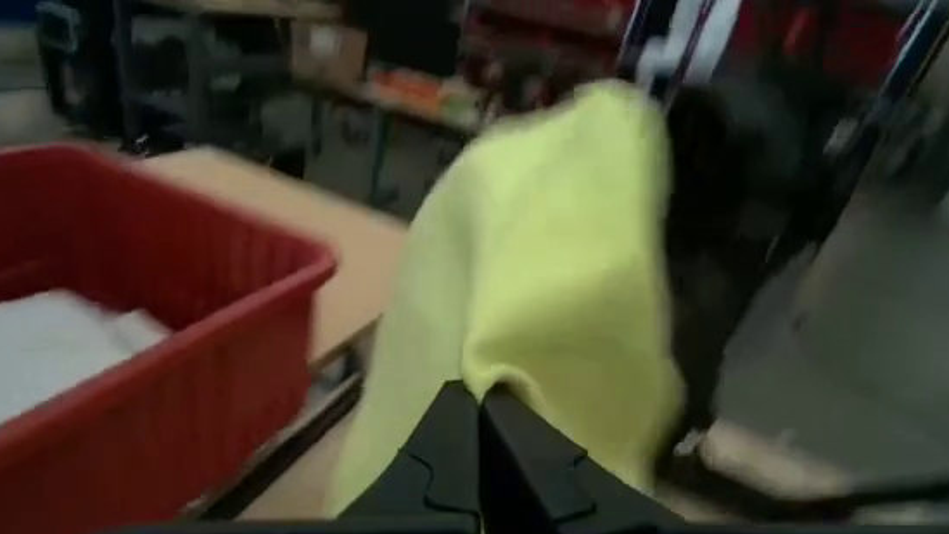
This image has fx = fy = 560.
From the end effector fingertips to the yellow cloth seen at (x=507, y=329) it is 2.3 cm.
